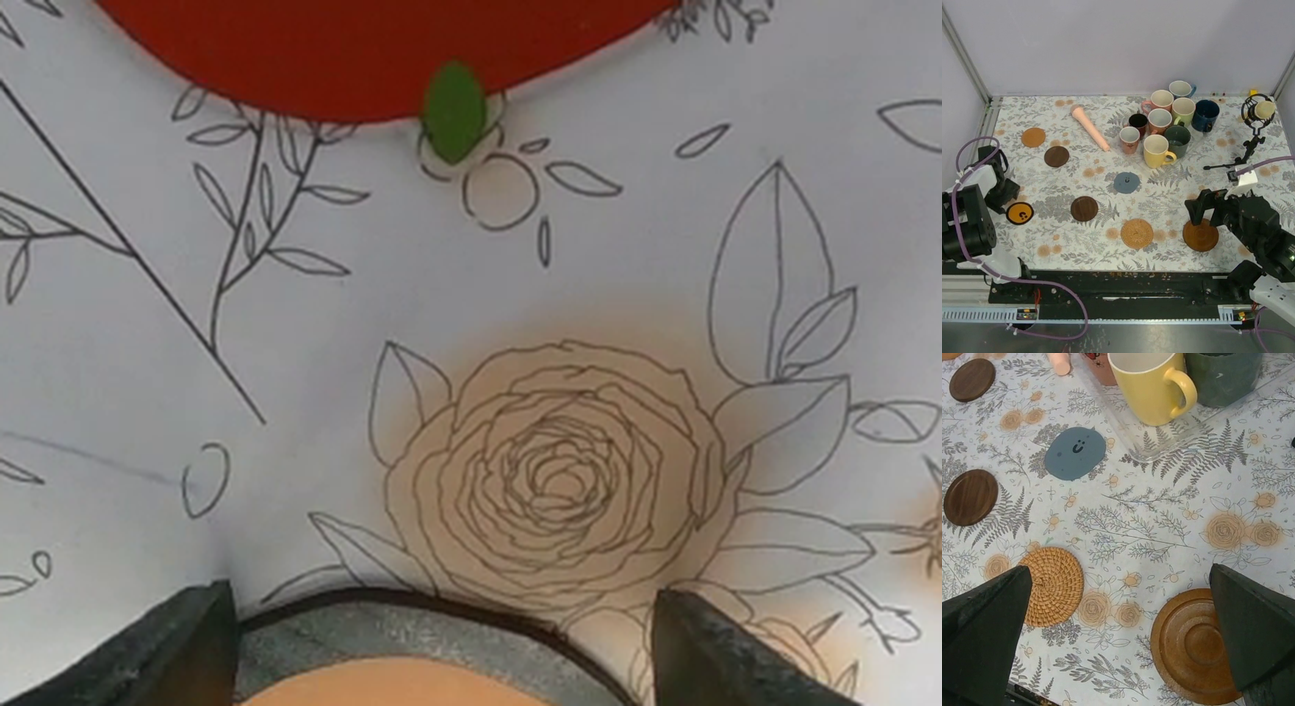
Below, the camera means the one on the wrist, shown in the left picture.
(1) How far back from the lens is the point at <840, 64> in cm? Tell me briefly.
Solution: Somewhere near 12.5 centimeters.
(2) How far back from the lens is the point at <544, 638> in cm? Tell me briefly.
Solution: Somewhere near 15.3 centimeters.
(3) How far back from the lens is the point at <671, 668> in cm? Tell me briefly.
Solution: Somewhere near 13.3 centimeters.
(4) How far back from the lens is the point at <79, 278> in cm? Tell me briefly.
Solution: Somewhere near 13.2 centimeters.
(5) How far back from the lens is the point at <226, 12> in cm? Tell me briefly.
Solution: Somewhere near 11.9 centimeters.
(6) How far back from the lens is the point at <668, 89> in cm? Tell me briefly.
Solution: Somewhere near 12.5 centimeters.
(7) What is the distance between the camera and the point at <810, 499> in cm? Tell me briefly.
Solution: Roughly 14.6 centimeters.
